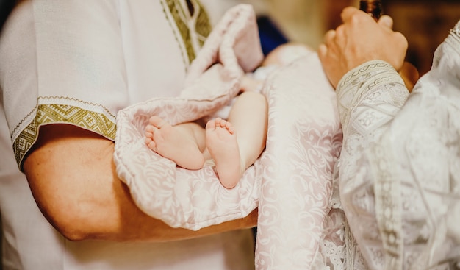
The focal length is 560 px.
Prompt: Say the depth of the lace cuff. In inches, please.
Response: 31.0

